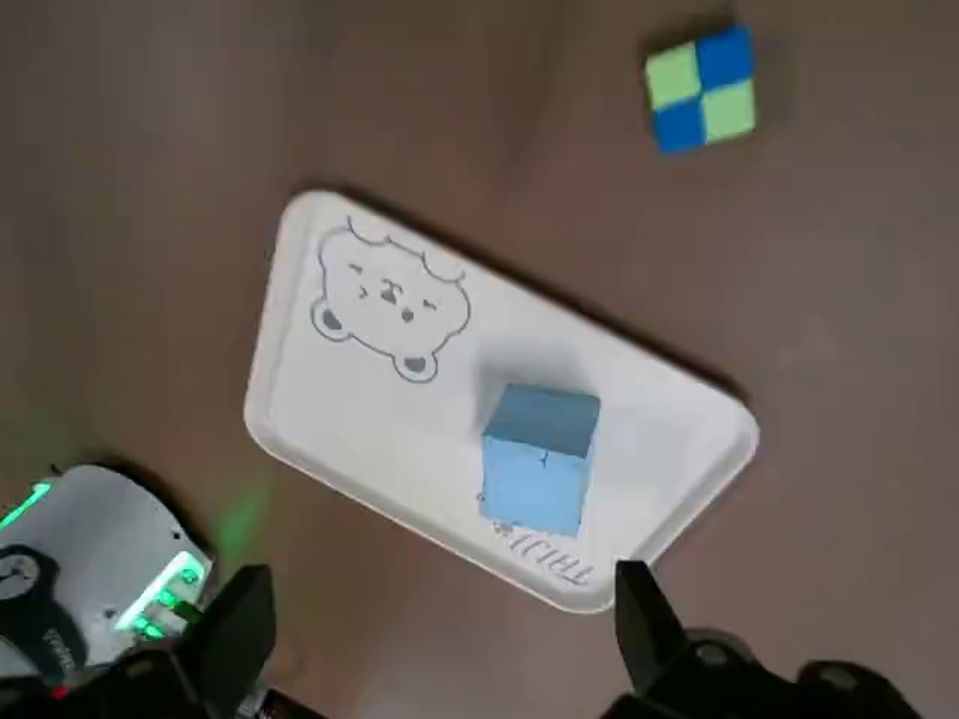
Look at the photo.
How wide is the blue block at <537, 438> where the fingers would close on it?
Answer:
That'd be about 5.9 centimetres.
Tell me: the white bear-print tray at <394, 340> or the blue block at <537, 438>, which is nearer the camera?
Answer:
the blue block
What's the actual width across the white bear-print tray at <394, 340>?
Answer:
I'd estimate 31.0 centimetres.
